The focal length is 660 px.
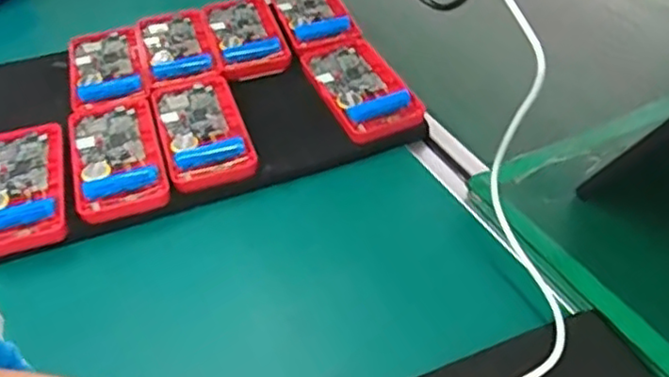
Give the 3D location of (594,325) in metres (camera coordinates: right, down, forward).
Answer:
(0.150, 0.079, 0.379)

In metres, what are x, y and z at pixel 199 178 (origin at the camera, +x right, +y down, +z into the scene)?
(-0.098, -0.007, 0.474)

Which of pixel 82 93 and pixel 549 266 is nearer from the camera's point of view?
pixel 549 266

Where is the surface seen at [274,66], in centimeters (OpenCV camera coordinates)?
(-5.2, -10.6, 57.0)

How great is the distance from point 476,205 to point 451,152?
0.080 meters

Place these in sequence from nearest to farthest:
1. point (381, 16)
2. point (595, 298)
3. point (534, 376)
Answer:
point (534, 376) → point (595, 298) → point (381, 16)

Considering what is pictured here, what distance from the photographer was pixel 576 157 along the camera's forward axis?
0.470m

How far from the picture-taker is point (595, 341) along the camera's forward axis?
0.370 meters

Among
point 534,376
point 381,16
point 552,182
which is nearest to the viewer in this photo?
point 534,376

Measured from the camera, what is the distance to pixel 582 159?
470 mm

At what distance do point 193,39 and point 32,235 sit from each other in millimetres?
252

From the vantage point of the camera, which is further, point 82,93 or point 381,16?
point 381,16

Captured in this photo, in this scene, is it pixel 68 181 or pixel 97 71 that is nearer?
pixel 68 181

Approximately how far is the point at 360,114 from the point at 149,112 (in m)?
0.170

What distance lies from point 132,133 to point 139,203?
78mm

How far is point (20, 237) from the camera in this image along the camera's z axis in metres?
0.433

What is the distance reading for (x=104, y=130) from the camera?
20.29 inches

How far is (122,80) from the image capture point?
0.558 metres

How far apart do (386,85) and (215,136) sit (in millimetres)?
147

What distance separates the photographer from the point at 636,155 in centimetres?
39.6

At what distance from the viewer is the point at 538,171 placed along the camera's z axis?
465 millimetres

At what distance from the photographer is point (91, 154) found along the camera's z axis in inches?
19.49

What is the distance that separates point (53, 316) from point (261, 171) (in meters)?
0.179
